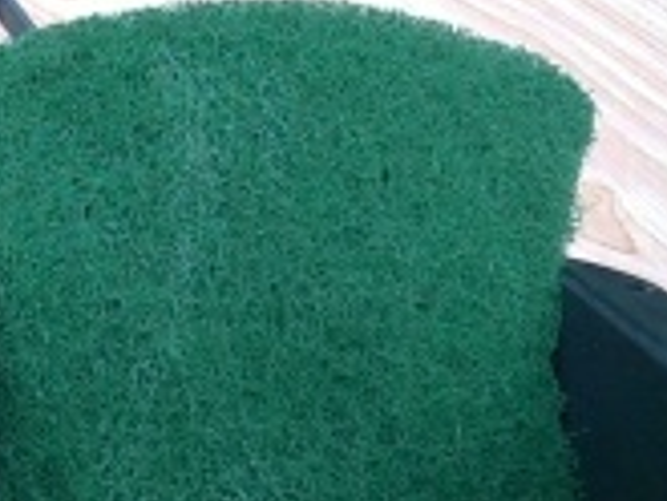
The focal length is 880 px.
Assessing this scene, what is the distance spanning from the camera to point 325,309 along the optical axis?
3.43 inches

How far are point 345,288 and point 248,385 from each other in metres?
0.014

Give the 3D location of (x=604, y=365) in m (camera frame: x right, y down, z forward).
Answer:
(0.026, 0.011, 0.089)

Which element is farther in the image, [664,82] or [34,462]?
[664,82]

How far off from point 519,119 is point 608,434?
34mm

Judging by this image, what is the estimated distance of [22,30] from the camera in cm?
18.5

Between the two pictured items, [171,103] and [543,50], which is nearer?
[171,103]

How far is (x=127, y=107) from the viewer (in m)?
0.090

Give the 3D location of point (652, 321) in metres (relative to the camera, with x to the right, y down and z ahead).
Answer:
(0.030, 0.007, 0.089)

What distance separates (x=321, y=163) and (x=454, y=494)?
3.5 cm

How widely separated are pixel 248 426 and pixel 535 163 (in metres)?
0.041

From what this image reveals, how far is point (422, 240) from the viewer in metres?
0.091

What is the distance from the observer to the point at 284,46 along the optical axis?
0.094 metres

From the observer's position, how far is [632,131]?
34.5 centimetres

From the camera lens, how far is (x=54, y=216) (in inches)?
3.41

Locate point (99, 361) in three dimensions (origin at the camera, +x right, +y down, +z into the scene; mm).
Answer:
(-23, 11, 84)

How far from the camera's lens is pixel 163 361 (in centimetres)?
8.4

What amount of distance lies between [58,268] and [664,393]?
0.057 metres

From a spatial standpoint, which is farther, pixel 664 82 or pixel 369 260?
pixel 664 82

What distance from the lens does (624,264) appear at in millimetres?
309

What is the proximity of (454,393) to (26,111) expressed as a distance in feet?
0.172
